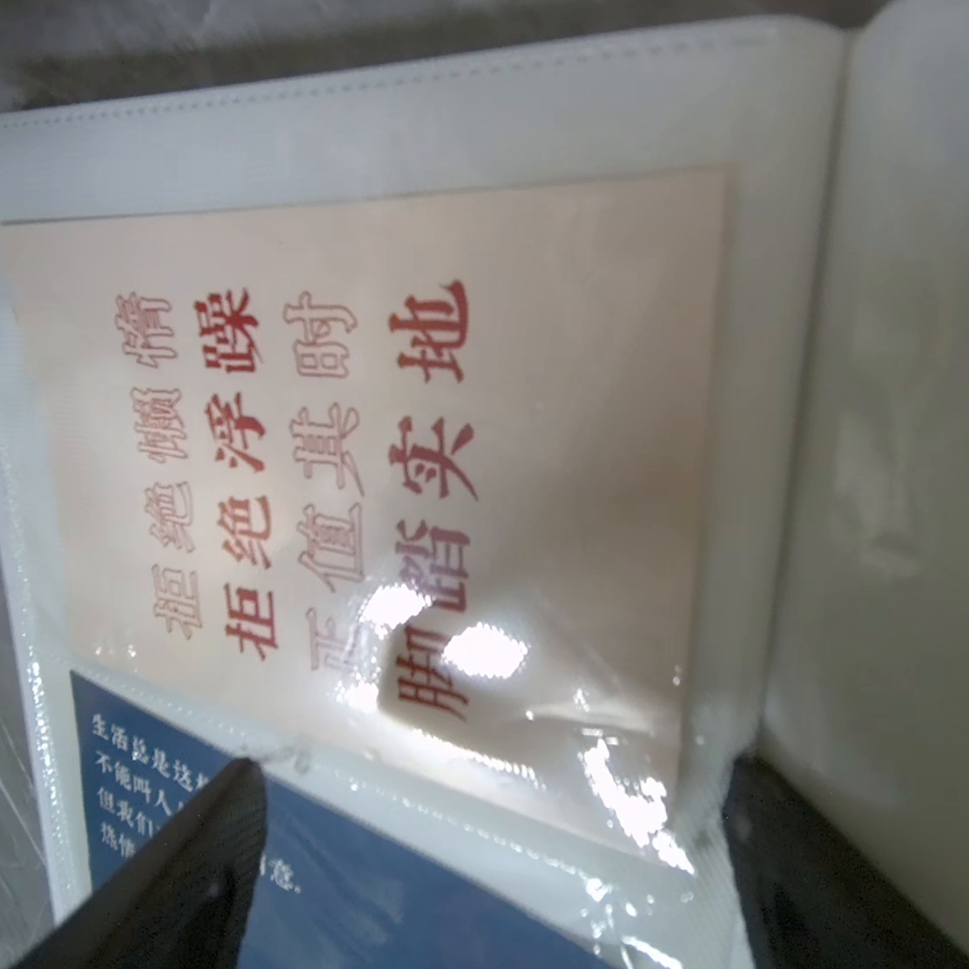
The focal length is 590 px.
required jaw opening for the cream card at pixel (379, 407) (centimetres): 9.8
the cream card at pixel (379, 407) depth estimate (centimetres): 9.7
